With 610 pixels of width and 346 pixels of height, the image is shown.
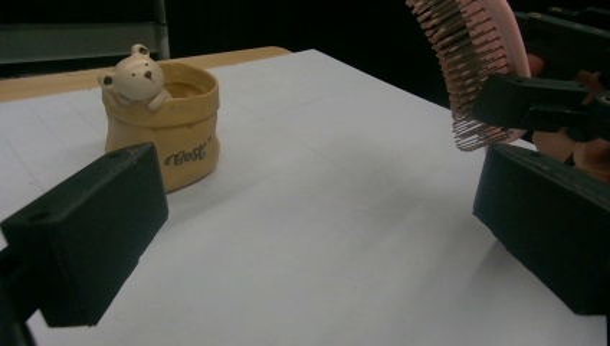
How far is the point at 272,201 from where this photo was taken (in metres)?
0.26

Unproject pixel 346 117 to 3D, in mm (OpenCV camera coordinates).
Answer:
(55, -72, 406)

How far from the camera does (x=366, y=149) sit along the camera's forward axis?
1.154 feet

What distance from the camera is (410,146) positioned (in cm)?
37.5

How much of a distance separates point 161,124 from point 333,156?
175mm

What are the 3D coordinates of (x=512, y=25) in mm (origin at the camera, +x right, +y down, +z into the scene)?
(88, -62, 129)

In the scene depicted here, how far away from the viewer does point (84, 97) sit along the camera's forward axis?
13.00 inches

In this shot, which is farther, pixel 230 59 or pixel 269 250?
pixel 230 59

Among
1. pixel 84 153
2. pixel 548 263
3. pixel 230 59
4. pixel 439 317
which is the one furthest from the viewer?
pixel 230 59

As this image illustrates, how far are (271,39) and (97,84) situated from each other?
3.985ft

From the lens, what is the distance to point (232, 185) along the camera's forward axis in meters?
0.26

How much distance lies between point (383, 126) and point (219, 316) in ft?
1.02

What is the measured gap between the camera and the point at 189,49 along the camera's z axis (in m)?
2.11

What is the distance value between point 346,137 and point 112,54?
159.0 centimetres

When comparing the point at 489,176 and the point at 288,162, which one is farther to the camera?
the point at 288,162

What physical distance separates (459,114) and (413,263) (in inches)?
4.61

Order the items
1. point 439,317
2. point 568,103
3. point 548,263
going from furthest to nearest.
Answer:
point 439,317 → point 568,103 → point 548,263

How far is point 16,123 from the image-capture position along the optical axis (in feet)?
0.90

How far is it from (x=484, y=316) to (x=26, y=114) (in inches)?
16.40

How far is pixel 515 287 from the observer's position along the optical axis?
0.762 feet

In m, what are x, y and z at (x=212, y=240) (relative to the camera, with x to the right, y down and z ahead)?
(-0.063, 0.046, 0.214)

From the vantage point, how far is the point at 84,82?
0.39m
